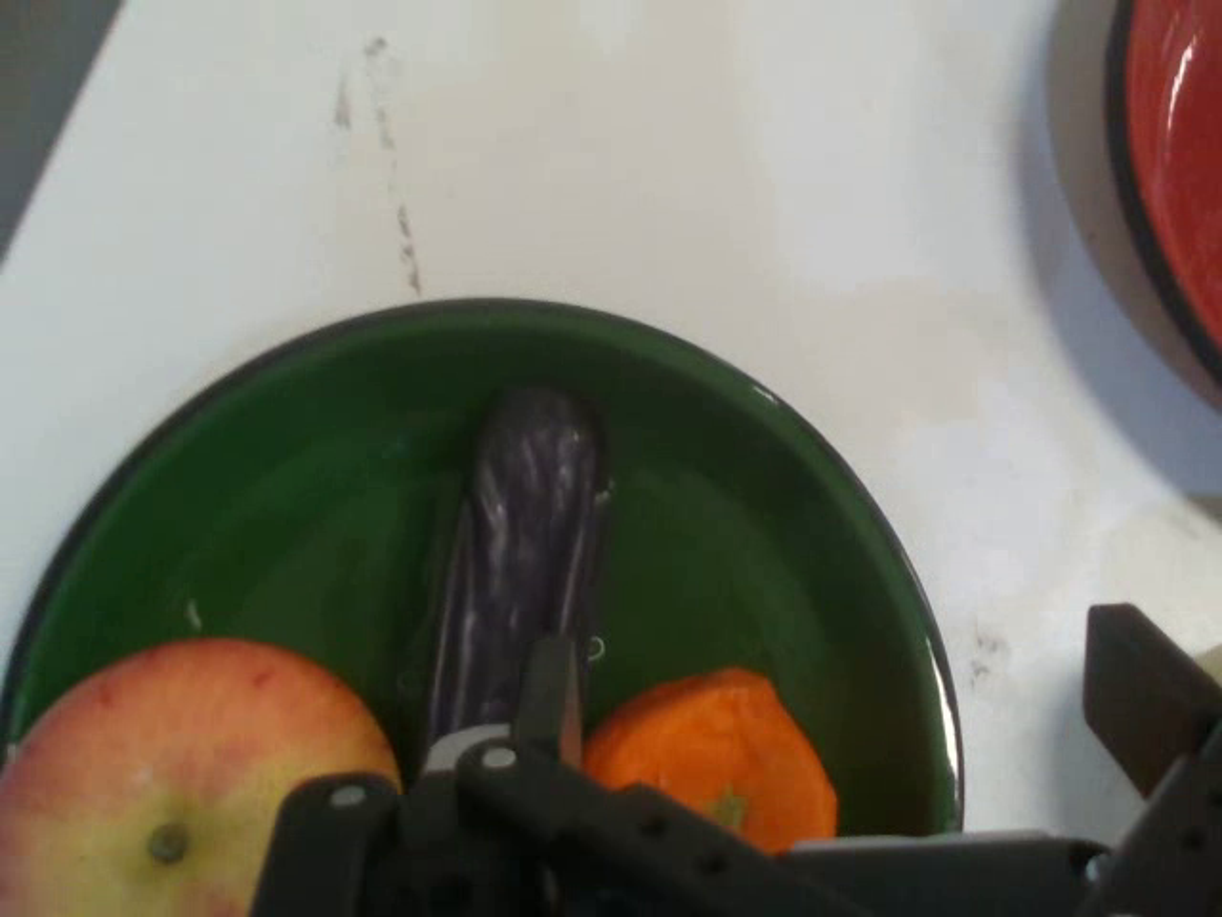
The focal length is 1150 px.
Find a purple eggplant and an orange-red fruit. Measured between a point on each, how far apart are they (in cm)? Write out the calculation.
Purple eggplant: pixel (526, 514), depth ≈ 27.1 cm
Orange-red fruit: pixel (711, 744), depth ≈ 24.8 cm
Offset across the image ≈ 6.4 cm
Depth offset = 27.1 - 24.8 = 2.3 cm
Total distance = sqrt(offset across the image^2 + depth offset^2) = sqrt(6.4^2 + 2.3^2) = 6.8 cm
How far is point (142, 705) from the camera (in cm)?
22.5
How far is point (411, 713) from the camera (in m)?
0.293
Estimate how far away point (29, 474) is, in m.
0.305
